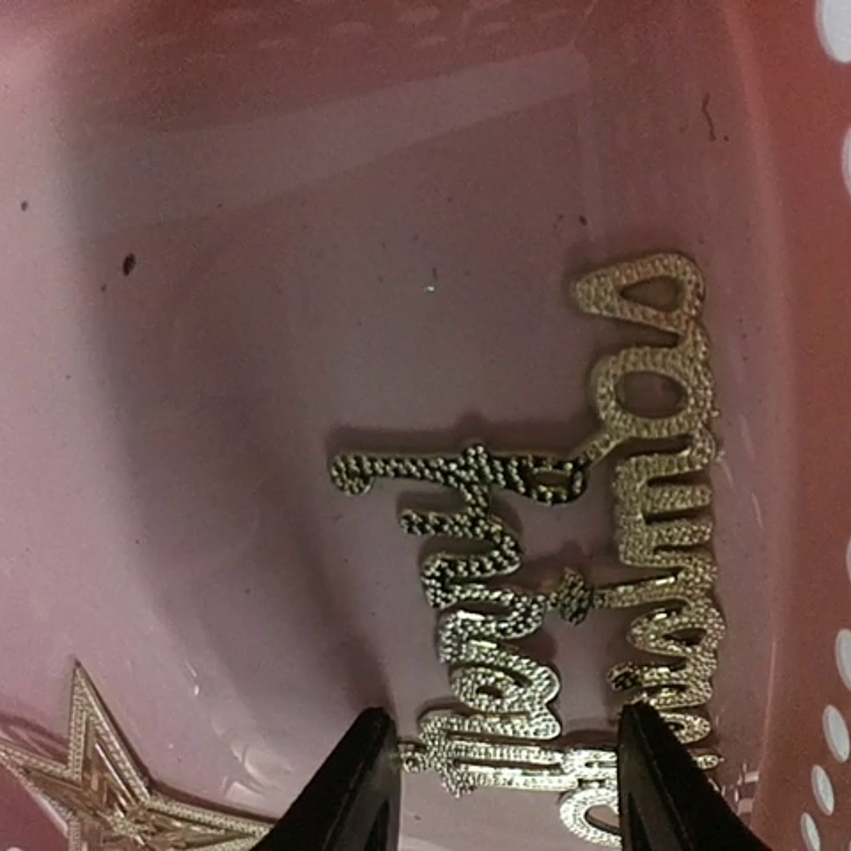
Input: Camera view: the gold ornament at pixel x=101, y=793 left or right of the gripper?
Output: That's left.
